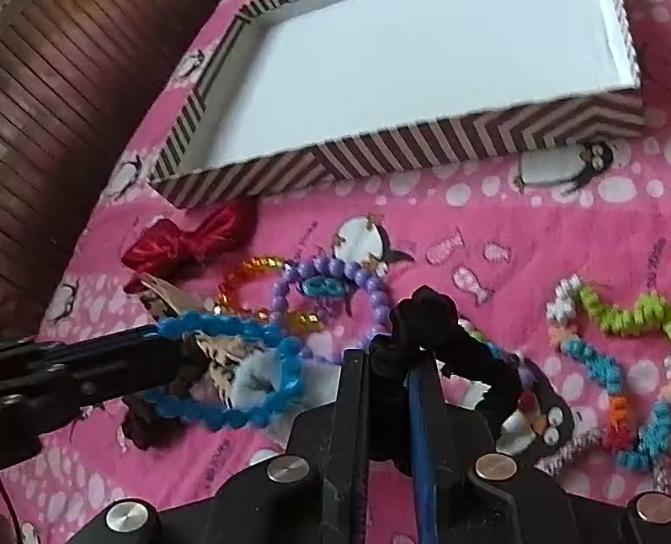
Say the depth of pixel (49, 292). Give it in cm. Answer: 55.9 cm
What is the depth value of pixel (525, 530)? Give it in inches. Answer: 2.5 in
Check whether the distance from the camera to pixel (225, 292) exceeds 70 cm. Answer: no
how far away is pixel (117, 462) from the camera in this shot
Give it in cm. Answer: 29.8 cm
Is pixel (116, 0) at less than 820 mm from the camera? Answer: yes
